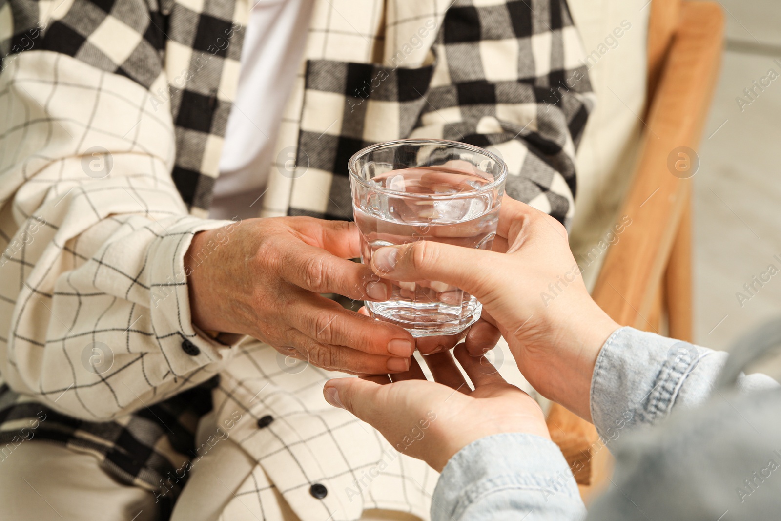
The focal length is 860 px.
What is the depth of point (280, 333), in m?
0.473
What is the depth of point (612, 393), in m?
0.424
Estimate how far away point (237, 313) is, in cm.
48.1
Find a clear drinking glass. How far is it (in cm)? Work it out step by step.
Position in the image: (425, 214)
Edge pixels: (424, 139), (429, 336)
Apparent size = √((429 - 424)² + (336 - 139)²) = 197 px
Real size ≈ 9.8 cm
Distance = focal length × real size / apparent size = 860 × 9.8 / 197 = 42.8 cm
